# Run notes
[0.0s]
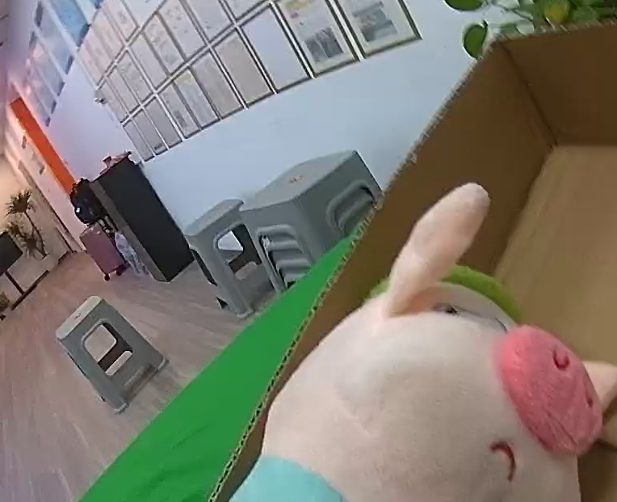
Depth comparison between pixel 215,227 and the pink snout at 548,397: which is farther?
Pixel 215,227
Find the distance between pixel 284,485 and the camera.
About 0.11 meters
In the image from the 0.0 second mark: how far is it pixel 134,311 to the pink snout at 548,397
About 3.37 meters
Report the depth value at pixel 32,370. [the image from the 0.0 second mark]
About 3.64 meters
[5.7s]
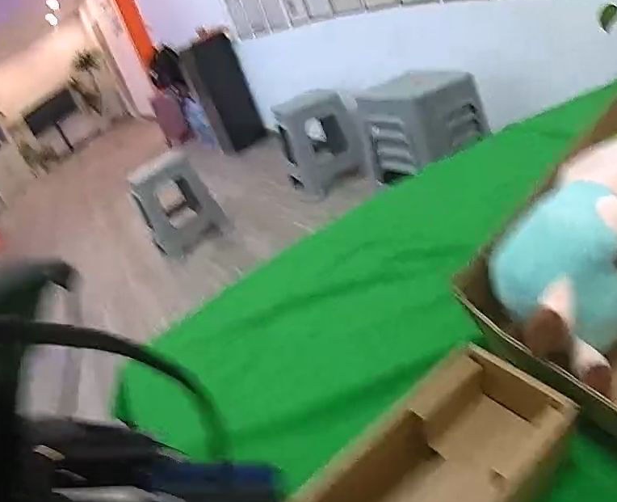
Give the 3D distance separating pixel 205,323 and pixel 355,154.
About 2.17 meters
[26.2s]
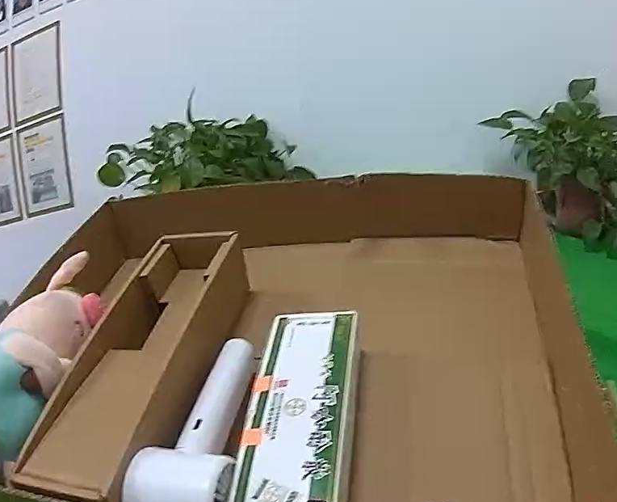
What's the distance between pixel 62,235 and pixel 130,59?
About 0.64 meters
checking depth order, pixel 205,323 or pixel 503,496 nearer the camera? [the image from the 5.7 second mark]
Pixel 503,496
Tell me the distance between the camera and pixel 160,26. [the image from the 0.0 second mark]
About 2.12 meters
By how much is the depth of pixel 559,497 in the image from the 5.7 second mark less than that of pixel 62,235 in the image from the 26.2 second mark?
1.36 meters
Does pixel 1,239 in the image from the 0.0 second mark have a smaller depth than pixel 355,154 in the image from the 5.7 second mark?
No
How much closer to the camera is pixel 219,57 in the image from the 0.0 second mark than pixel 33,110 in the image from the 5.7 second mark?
3.86 meters
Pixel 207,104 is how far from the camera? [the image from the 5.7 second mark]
About 3.46 meters
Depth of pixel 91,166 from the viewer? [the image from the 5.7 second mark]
About 5.55 meters
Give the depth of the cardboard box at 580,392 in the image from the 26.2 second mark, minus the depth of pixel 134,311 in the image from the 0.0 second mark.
-2.97 meters
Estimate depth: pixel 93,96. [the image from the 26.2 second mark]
About 1.46 meters
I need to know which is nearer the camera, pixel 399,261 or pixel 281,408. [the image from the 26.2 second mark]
Pixel 281,408
